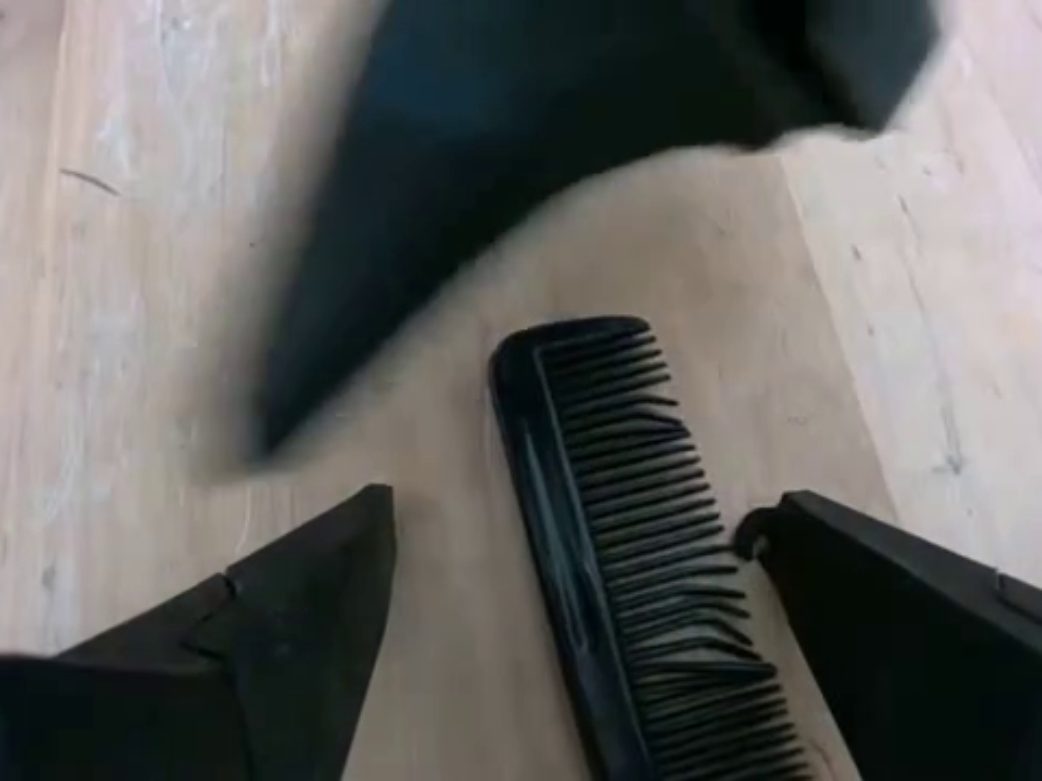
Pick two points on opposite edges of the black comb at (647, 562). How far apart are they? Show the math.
Physical span ≈ 3.0 cm
Opposite edges: (544, 599), (726, 534)
Apparent span = √((726 − 544)² + (599 − 534)²) = 193 px
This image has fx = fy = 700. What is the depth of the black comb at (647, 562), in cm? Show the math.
Distance = focal length × physical span / apparent span = 700 × 3.0 / 193 = 10.9 cm
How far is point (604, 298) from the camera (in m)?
0.121
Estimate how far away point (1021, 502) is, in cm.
11.2
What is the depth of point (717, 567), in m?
0.107
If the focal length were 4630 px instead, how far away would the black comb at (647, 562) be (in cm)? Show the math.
Distance = focal length × physical span / apparent span = 4630 × 3.0 / 193 = 72.0 cm
